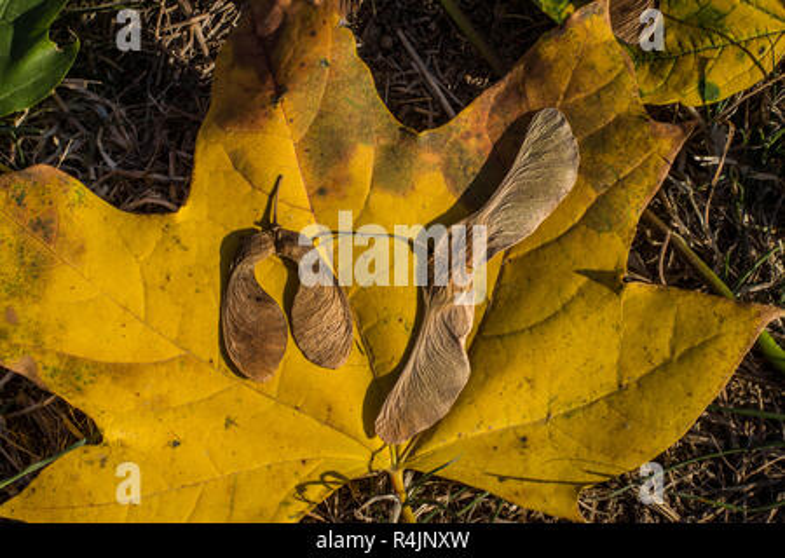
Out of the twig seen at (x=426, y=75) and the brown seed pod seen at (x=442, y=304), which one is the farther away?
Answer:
twig
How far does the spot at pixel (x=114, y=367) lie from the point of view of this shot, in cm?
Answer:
22.5
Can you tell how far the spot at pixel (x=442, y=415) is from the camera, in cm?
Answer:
23.1
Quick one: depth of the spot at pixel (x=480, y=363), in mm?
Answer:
230
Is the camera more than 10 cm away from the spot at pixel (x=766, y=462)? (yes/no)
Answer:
Yes
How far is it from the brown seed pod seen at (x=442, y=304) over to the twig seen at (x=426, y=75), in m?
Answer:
0.068
